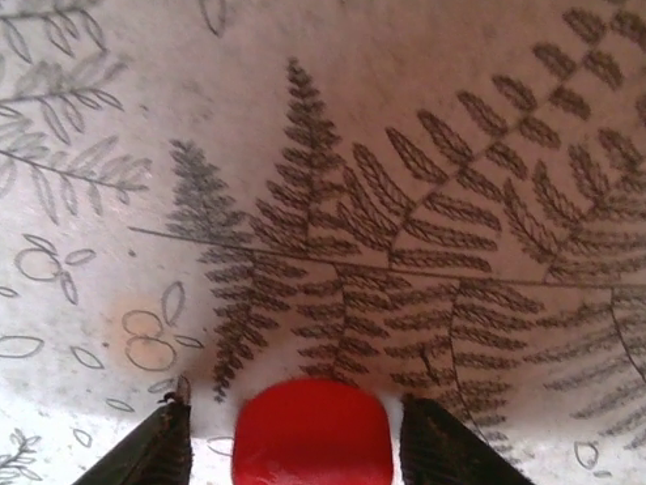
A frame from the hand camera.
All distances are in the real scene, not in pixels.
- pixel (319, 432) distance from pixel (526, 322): 4.0 cm
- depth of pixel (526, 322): 8.7 cm
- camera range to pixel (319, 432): 8.7 cm
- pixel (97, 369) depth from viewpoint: 9.0 cm
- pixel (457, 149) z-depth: 7.3 cm
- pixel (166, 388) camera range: 9.2 cm
